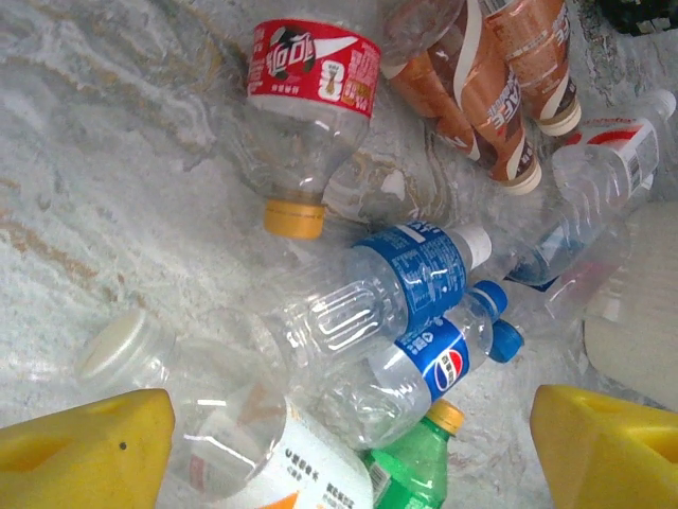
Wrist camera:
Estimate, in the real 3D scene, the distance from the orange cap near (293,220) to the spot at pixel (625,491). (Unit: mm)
I get 163 mm.

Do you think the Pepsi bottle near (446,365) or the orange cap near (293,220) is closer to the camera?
The orange cap is closest.

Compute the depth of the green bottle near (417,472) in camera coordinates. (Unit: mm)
The camera is 289 mm from the green bottle near (417,472).

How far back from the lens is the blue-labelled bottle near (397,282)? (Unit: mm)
Approximately 224 mm.

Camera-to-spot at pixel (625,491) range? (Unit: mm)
It's about 63 mm away.

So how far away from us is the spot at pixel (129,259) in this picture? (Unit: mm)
Maybe 206 mm.

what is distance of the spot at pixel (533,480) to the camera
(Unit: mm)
Roughly 485 mm.

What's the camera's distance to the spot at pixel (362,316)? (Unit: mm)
The spot at pixel (362,316) sits about 214 mm away.

